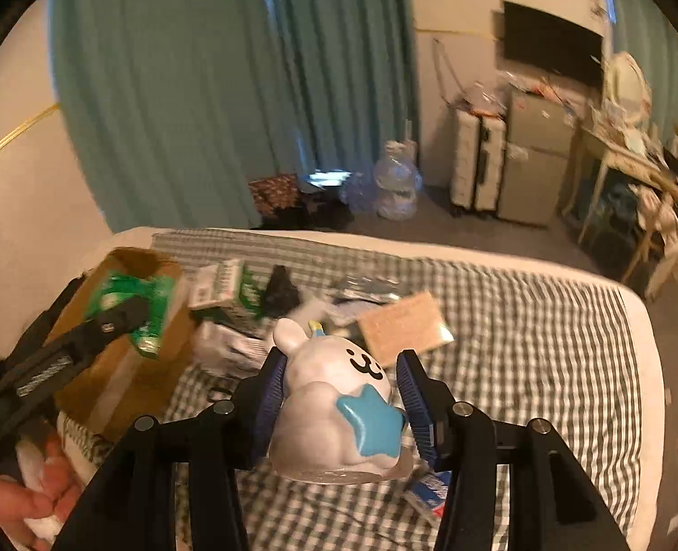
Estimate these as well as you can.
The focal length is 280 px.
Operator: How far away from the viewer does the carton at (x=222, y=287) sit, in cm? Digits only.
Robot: 35.3
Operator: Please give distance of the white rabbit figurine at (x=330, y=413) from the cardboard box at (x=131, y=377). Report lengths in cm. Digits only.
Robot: 33.6
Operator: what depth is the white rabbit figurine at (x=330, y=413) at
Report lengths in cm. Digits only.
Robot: 9.0
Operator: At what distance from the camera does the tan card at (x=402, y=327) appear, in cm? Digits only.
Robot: 32.9
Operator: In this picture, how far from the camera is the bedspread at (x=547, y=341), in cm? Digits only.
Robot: 30.4
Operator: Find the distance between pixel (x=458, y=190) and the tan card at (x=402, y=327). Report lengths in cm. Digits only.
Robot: 137.6
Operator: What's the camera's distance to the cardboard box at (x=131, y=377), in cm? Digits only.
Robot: 27.2
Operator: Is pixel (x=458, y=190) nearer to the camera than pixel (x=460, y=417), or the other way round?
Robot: pixel (x=460, y=417)
